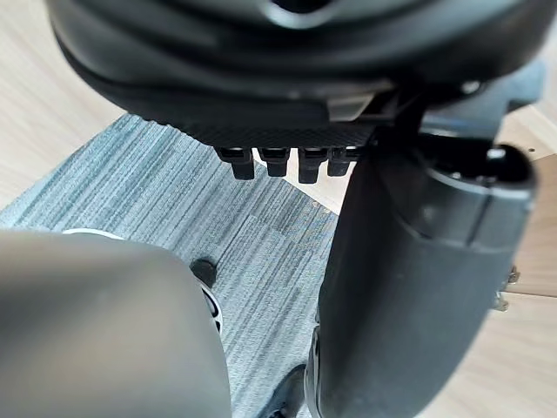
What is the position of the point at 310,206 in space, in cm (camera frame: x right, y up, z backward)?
(5.1, 3.6, -65.5)

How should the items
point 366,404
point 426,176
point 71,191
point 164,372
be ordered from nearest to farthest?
point 426,176, point 366,404, point 164,372, point 71,191

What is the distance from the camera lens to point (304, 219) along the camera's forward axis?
64.8 cm

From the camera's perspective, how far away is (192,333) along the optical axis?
0.12 meters

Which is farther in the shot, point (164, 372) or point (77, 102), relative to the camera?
point (77, 102)

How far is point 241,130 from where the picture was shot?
6.8 centimetres

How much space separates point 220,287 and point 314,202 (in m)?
0.30

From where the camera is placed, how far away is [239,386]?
1.870ft

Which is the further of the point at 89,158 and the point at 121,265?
the point at 89,158

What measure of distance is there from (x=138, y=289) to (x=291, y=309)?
0.54 meters

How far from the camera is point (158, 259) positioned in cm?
14.9

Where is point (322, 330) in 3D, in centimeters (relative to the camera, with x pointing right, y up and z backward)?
(0.8, -2.8, -6.6)

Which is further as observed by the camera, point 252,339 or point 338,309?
point 252,339

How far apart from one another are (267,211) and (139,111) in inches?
22.67

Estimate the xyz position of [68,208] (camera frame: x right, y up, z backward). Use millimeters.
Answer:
(-459, 26, -540)

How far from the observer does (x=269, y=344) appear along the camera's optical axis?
0.59m

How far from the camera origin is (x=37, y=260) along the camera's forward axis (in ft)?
0.30

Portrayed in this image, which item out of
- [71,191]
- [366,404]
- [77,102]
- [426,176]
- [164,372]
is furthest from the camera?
[71,191]

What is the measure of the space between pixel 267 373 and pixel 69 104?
63.4 centimetres

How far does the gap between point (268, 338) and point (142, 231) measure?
1.200 feet

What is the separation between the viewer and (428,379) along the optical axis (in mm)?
56

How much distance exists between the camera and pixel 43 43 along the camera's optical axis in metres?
0.32

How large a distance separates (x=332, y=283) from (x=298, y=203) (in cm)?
59.1
